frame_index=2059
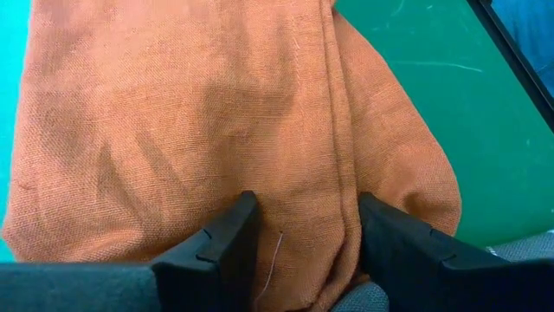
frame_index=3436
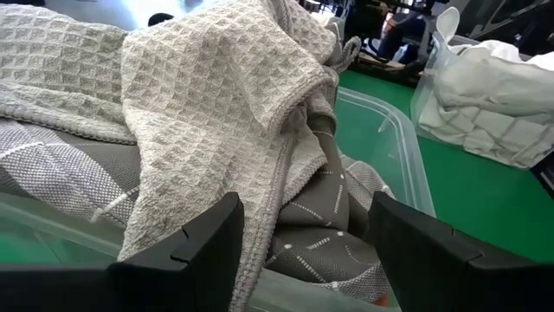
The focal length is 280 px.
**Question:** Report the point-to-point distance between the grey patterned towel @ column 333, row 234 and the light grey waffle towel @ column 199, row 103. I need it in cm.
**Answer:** 9.9 cm

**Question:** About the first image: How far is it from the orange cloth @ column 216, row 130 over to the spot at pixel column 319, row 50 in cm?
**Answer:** 5.8 cm

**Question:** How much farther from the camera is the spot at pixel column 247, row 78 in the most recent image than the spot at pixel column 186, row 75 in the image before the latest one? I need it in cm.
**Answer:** 4.1 cm

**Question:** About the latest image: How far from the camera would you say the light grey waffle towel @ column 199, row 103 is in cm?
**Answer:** 15.2 cm

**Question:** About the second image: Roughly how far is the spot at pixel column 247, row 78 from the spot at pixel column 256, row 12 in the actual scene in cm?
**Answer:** 3.5 cm

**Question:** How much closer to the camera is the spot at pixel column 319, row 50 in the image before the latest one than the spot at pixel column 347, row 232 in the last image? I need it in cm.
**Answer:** 2.4 cm

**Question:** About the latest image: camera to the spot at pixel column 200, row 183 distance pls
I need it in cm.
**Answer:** 12.2 cm

